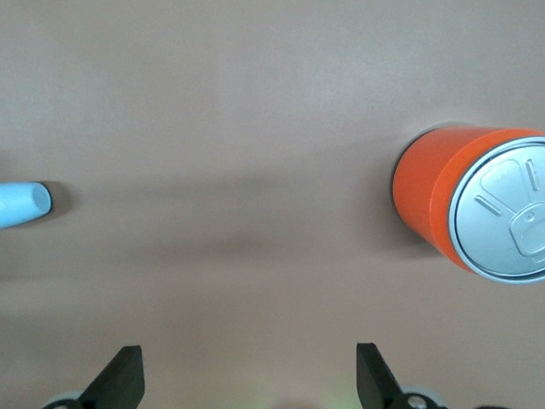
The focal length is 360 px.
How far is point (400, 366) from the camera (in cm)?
68.0
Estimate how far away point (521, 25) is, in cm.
51.6
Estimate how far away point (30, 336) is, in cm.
72.0
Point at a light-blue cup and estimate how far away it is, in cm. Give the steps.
Location: (4, 205)
Endpoints: (8, 183), (12, 225)
Apparent size = √((12 - 8)² + (225 - 183)²) = 42 px
Actual size ≈ 7.0 cm
Distance from the camera = focal length × actual size / apparent size = 360 × 7.0 / 42 = 60.0 cm
